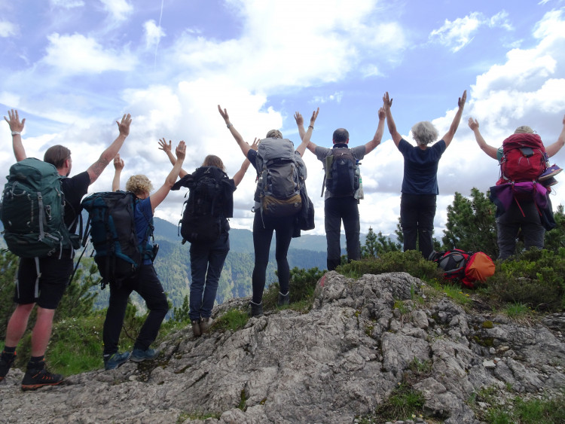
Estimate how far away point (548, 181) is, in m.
6.078
